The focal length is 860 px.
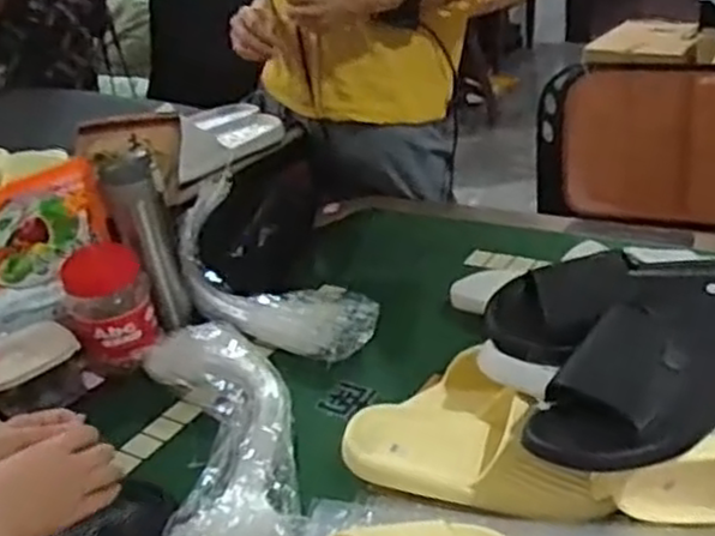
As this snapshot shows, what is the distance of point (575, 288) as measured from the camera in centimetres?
74.8

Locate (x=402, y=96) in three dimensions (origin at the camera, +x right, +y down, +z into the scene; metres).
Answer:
(0.067, -0.252, 1.280)

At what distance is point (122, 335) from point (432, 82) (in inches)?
23.49

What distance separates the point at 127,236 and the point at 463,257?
1.385 ft

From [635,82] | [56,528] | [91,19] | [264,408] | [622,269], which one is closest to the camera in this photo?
[56,528]

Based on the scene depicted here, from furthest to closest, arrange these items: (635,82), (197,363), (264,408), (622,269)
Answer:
(635,82)
(197,363)
(264,408)
(622,269)

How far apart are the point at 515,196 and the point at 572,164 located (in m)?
0.193

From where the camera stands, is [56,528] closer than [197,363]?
Yes

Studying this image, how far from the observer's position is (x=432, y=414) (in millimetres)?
776

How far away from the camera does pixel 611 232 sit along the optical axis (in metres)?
1.131

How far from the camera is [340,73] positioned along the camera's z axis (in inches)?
50.31

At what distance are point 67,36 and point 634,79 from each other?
136.9 centimetres

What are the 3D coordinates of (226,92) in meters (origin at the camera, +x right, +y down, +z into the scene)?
(-0.300, -0.401, 2.019)

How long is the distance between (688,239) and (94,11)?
1351mm

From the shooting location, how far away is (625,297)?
0.740 metres

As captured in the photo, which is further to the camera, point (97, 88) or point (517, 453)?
point (97, 88)

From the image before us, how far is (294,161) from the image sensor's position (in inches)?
51.94

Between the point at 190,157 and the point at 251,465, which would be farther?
the point at 190,157

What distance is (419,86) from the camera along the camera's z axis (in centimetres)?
127.9

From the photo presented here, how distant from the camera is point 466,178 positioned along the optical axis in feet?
9.695

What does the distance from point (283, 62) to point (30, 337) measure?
565mm

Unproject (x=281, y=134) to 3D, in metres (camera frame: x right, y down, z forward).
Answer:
(-0.113, -0.199, 1.311)

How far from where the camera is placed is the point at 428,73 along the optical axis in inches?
50.14
